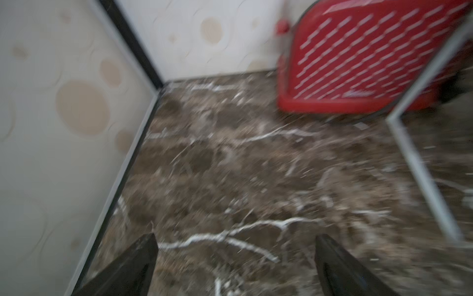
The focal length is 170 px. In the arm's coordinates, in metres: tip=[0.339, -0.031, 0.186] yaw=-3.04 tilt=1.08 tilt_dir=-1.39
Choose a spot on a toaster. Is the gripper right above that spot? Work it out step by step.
Toaster: pixel (358, 50)
Going straight down, the gripper lands at: (255, 258)
Gap right in the image ~ 0.179 m
Gap up in the image ~ 0.234 m
Image right, in the arm's axes = (cos(yaw), sin(yaw)) = (cos(-3.04), sin(-3.04)) = (-0.995, -0.101)
Image up, in the arm's axes = (-sin(yaw), cos(yaw)) = (0.101, -0.995)
Move = gap right * image right + gap up * image up = 0.179 * (-0.995, -0.101) + 0.234 * (0.101, -0.995) = (-0.154, -0.251) m
Goal = tip + move = (0.339, -0.031) + (-0.154, -0.251) = (0.185, -0.282) m
Distance to move = sqrt((-0.154)**2 + (-0.251)**2) = 0.294 m
Lined up (within 0.02 m)? 0.294 >= 0.02, so no
